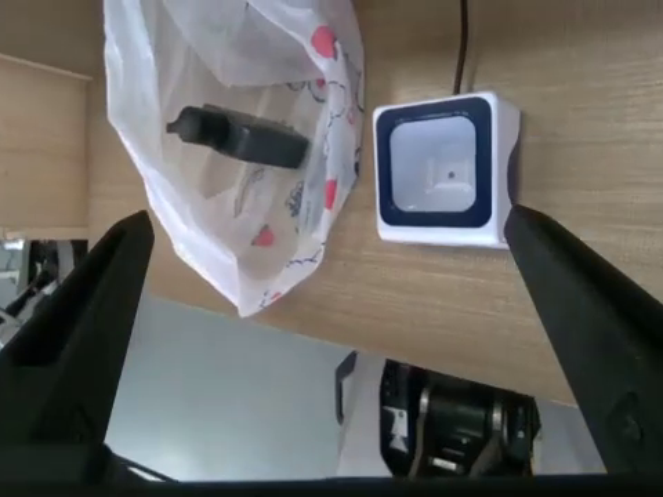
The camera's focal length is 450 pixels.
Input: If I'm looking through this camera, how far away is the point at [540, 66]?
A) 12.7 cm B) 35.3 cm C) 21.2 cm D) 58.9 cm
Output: B
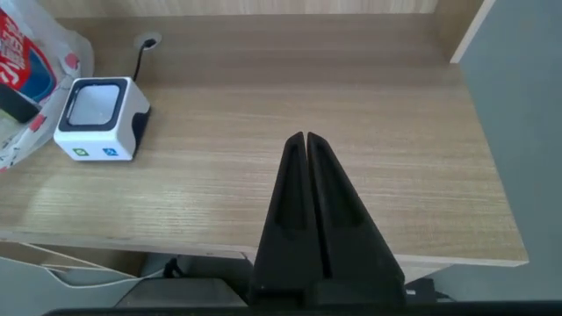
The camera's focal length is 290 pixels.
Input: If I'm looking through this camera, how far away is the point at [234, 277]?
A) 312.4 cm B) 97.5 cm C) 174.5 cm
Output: B
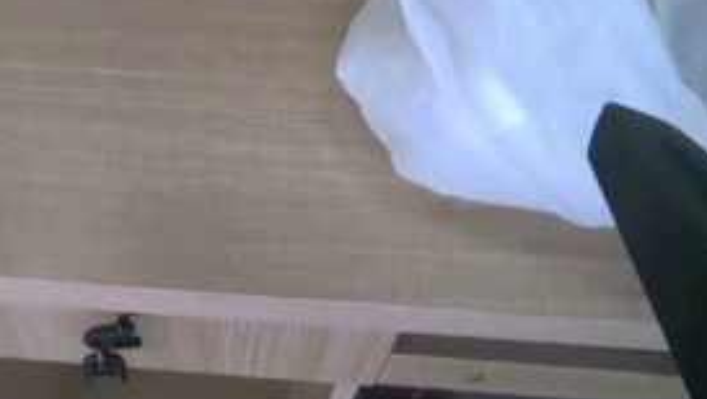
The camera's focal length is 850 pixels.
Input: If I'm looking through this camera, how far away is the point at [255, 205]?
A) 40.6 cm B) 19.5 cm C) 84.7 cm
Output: A
